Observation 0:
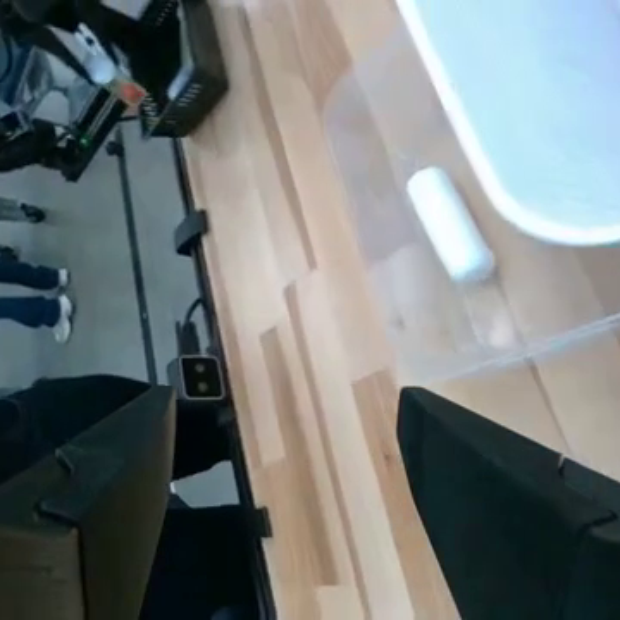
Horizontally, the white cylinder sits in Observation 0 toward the right.
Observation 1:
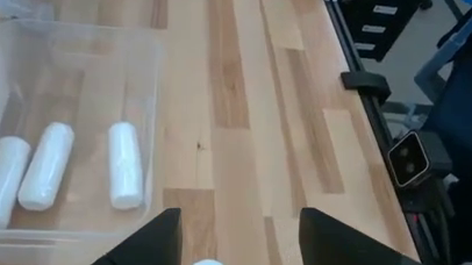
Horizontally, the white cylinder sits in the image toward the left.
